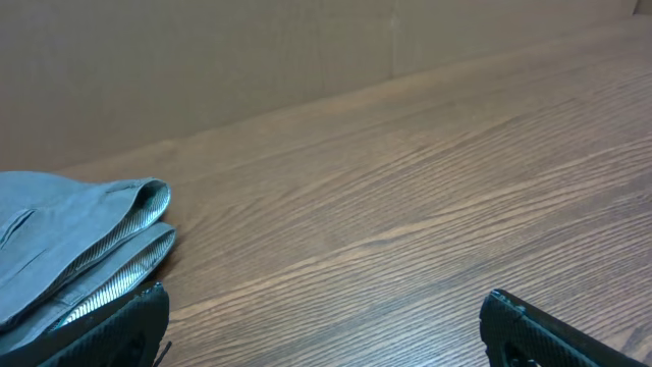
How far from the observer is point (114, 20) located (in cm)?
46.0

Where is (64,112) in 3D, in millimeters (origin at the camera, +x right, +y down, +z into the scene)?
(-401, -110, 500)

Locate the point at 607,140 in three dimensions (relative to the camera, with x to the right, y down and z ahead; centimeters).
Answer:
(35.0, -5.5, 40.9)

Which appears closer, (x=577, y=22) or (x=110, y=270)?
(x=110, y=270)

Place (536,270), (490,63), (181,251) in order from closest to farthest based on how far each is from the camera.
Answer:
(536,270) < (181,251) < (490,63)

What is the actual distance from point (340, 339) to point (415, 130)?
13.10 inches

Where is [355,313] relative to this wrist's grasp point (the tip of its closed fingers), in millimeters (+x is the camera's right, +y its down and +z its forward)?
(23, 70, 171)

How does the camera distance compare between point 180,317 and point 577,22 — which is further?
point 577,22

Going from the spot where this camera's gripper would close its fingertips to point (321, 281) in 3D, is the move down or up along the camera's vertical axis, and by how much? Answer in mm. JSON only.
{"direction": "down", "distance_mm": 53}

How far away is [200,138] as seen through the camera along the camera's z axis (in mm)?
566

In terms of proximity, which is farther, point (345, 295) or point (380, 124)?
point (380, 124)

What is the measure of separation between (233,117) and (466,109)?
0.396 meters

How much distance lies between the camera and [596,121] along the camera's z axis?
0.446m

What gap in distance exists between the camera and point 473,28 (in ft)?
2.206

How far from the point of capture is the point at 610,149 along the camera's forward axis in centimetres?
39.5

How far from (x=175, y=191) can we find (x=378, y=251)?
28.9 centimetres

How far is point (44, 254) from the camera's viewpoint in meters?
0.245

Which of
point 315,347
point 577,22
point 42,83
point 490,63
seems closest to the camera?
point 315,347

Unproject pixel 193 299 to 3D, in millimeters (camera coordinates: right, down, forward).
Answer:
(-121, 104, 298)

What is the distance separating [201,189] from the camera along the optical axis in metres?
0.440

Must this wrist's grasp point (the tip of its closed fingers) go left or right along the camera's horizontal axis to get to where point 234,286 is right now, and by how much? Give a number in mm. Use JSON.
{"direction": "left", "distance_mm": 84}

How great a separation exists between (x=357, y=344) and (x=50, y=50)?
548 millimetres

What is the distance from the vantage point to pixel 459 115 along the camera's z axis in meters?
0.510

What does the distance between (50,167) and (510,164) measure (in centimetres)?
68.7

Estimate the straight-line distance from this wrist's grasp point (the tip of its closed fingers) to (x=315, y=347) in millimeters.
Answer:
177

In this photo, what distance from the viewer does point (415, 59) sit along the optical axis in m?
0.664

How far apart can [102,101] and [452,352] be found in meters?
0.574
